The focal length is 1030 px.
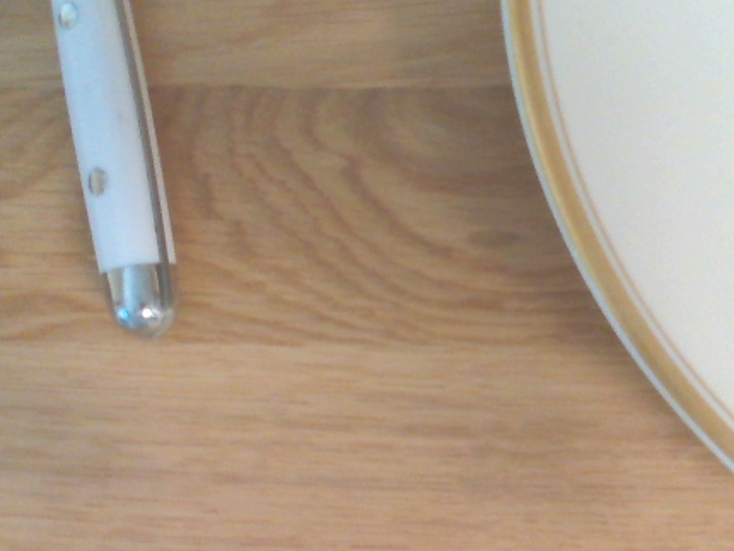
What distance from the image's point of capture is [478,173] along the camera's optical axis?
0.202 m

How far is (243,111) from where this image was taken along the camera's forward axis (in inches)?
8.06

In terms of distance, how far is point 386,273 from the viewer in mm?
201

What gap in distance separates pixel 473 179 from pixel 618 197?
0.034 metres

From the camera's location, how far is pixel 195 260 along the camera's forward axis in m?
0.203

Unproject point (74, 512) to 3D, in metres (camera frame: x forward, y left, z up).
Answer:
(0.200, 0.057, -0.046)

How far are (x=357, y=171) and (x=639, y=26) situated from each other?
0.191ft

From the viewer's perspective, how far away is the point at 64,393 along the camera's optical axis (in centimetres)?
20.2

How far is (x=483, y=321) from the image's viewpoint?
20.0 centimetres

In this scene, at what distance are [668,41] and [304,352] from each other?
0.087 meters

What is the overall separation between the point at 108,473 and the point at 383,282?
0.213 feet

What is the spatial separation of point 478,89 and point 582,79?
0.098ft

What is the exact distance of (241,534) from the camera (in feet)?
0.651

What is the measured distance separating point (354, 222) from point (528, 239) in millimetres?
34

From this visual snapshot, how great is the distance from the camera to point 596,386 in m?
0.198

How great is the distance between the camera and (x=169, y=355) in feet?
0.661

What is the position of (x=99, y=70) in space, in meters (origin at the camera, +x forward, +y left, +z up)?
(0.191, 0.049, 0.037)

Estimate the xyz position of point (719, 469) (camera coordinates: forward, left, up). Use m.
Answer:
(0.196, -0.067, -0.037)
